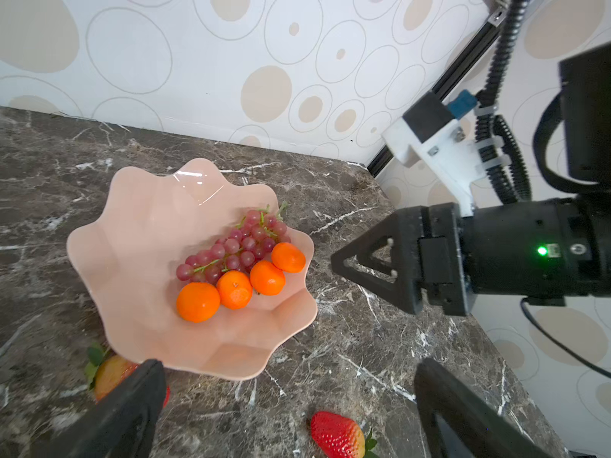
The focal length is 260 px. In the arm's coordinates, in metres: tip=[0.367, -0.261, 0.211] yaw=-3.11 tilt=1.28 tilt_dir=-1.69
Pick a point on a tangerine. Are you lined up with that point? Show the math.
Tangerine: pixel (198, 298)
Going straight down, the gripper lands at: (179, 447)
Gap right in the picture ≈ -0.020 m, ignoring height (the point only appears right of the landing spot because of the viewpoint)
Gap up in the picture ≈ 0.108 m
Picture right, in the arm's axes = (cos(yaw), sin(yaw)) = (cos(-3.11), sin(-3.11)) = (-1.000, -0.032)
Picture up, in the arm's axes = (-sin(yaw), cos(yaw)) = (0.032, -1.000)
Move = gap right × picture right + gap up × picture up = -0.020 × (-1.000, -0.032) + 0.108 × (0.032, -1.000) = (0.023, -0.107) m
New position = tip + move = (0.367, -0.261) + (0.023, -0.107) = (0.390, -0.368) m
Length of the move = √(0.023² + (-0.107)²) = 0.109 m
Lined up (within 0.02 m)? 0.109 ≥ 0.02, so no
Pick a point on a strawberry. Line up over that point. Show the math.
Strawberry: pixel (338, 436)
Going straight down, the gripper lands at: (179, 447)
Gap right in the picture ≈ 0.147 m
Gap up in the picture ≈ 0.011 m
Picture right, in the arm's axes = (cos(yaw), sin(yaw)) = (cos(-3.11), sin(-3.11)) = (-1.000, -0.032)
Picture up, in the arm's axes = (-sin(yaw), cos(yaw)) = (0.032, -1.000)
Move = gap right × picture right + gap up × picture up = 0.147 × (-1.000, -0.032) + 0.011 × (0.032, -1.000) = (-0.147, -0.016) m
New position = tip + move = (0.367, -0.261) + (-0.147, -0.016) = (0.220, -0.277) m
Length of the move = √((-0.147)² + (-0.016)²) = 0.148 m
Lined up to begin with (within 0.02 m)? 0.148 ≥ 0.02, so no
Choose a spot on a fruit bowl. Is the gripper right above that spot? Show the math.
Fruit bowl: pixel (165, 216)
Going straight down, the gripper lands at: (179, 447)
Gap right in the picture ≈ -0.080 m
Gap up in the picture ≈ 0.204 m
Picture right, in the arm's axes = (cos(yaw), sin(yaw)) = (cos(-3.11), sin(-3.11)) = (-1.000, -0.032)
Picture up, in the arm's axes = (-sin(yaw), cos(yaw)) = (0.032, -1.000)
Move = gap right × picture right + gap up × picture up = -0.080 × (-1.000, -0.032) + 0.204 × (0.032, -1.000) = (0.087, -0.201) m
New position = tip + move = (0.367, -0.261) + (0.087, -0.201) = (0.454, -0.462) m
Length of the move = √(0.087² + (-0.201)²) = 0.219 m
Lined up (within 0.02 m)? 0.219 ≥ 0.02, so no
